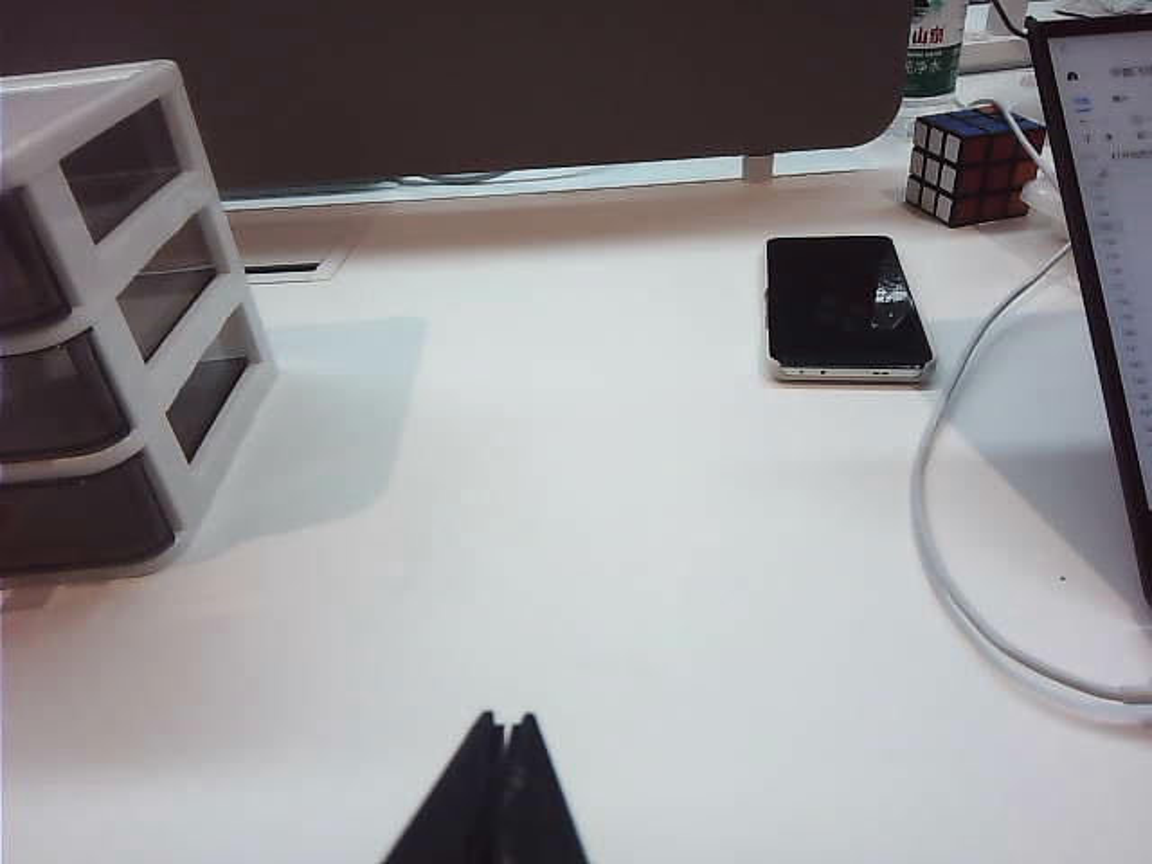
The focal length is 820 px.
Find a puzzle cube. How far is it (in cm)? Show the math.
Location: (974, 162)
Opposite edges: (966, 224), (982, 105)
Size in the image = sqrt((982 - 966)^2 + (224 - 105)^2) = 120 px
Real size ≈ 7.9 cm
Distance from the camera = focal length * real size / size in the image = 820 * 7.9 / 120 = 54.0 cm
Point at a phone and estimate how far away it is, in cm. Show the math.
Location: (843, 306)
Opposite edges: (765, 310), (917, 310)
Size in the image = 917 - 765 = 152 px
Real size ≈ 7.6 cm
Distance from the camera = focal length * real size / size in the image = 820 * 7.6 / 152 = 41.0 cm
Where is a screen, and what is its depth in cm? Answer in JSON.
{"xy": [1098, 234], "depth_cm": 27.9}
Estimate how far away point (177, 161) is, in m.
0.356
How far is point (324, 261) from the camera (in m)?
0.570
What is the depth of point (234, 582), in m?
0.311
